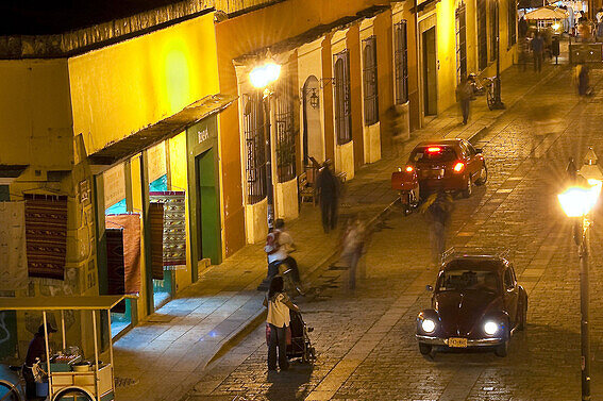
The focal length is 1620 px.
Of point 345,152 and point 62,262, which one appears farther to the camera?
point 345,152

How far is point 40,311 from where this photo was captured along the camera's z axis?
21.5 metres

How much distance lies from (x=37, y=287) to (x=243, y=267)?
6981mm

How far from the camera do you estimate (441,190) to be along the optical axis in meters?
34.1

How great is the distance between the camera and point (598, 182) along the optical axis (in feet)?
55.3

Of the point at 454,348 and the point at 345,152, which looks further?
the point at 345,152

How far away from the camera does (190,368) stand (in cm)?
2298

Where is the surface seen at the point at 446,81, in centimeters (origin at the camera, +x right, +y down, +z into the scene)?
(444, -366, 4983)

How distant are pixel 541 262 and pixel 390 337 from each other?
548 cm

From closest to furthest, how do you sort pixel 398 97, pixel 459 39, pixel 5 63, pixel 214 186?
pixel 5 63, pixel 214 186, pixel 398 97, pixel 459 39

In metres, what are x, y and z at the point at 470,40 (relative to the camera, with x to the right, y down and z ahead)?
(5.63, -5.31, 53.98)

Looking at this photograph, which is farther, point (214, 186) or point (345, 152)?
point (345, 152)

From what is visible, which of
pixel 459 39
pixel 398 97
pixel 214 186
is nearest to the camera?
pixel 214 186

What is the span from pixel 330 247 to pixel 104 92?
8.37m

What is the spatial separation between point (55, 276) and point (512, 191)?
50.5ft

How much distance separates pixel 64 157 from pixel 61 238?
114cm

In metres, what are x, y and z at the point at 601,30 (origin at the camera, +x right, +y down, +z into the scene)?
(12.77, -7.25, 69.18)

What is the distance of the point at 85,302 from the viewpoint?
66.2 feet

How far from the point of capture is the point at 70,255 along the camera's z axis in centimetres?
2274

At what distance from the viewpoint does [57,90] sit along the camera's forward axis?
22.5 metres

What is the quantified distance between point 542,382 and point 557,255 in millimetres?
8010

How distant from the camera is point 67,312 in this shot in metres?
22.7

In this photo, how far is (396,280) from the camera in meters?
28.5
